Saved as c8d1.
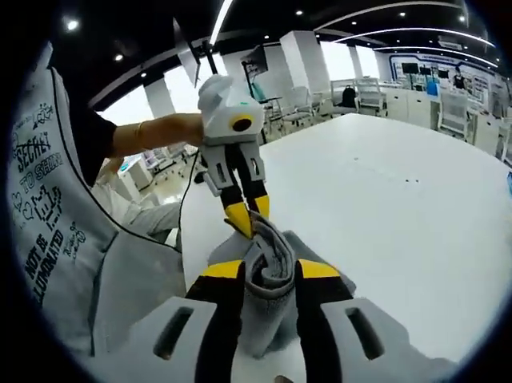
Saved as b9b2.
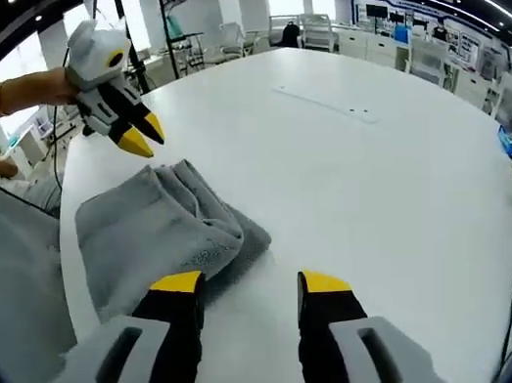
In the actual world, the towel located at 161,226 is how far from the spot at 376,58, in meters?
2.76

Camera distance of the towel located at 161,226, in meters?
0.19

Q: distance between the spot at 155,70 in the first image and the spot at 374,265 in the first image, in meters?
5.62

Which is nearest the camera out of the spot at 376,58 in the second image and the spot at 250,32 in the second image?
spot at 376,58 in the second image

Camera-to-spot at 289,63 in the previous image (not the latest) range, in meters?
3.83

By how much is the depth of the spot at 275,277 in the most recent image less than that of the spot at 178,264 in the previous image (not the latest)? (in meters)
0.16

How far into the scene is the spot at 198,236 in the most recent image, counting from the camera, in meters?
0.17

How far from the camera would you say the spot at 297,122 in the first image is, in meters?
3.19

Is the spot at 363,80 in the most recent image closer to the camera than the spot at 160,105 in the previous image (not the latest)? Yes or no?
yes

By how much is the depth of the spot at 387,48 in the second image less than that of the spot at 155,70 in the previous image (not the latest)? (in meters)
1.61

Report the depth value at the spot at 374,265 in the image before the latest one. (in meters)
0.22

